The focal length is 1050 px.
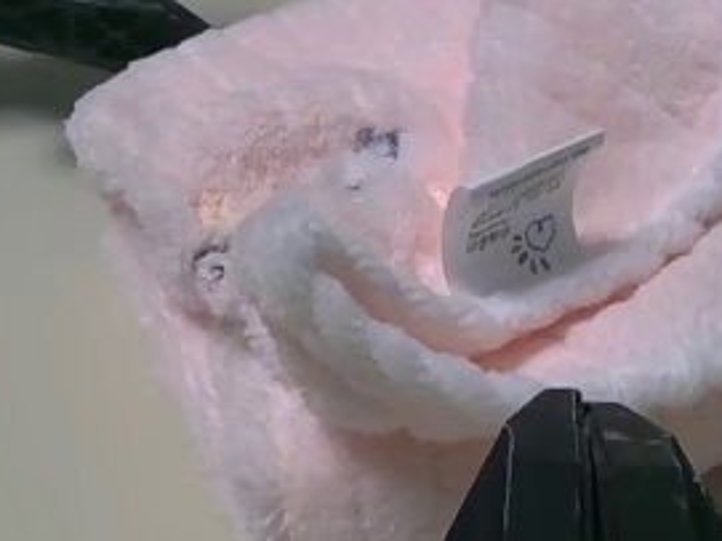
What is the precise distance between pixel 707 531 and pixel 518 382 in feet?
0.219

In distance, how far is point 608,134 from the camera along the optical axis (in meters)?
0.192

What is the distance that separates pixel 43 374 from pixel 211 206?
0.066 m

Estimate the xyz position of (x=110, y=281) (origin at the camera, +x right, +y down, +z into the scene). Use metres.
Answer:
(-0.064, 0.003, 0.282)

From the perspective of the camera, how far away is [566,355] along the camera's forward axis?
0.563 feet

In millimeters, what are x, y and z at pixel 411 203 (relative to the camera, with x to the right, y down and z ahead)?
(10, -13, 210)

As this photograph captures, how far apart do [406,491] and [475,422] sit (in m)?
0.025

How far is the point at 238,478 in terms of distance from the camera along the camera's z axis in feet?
0.609

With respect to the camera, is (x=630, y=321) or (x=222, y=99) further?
(x=222, y=99)

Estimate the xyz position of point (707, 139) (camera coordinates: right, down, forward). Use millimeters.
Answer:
(62, -23, 186)

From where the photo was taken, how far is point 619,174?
0.623ft

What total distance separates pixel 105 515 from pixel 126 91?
0.095 metres

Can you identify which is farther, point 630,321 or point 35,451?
point 35,451

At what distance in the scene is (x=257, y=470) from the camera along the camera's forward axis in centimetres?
18.2

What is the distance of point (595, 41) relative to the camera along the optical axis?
0.648 feet

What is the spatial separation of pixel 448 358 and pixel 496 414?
0.011 metres

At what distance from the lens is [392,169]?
0.712ft

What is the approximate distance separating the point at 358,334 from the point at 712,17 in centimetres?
9.2

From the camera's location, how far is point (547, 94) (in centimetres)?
19.8

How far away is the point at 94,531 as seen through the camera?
209 millimetres
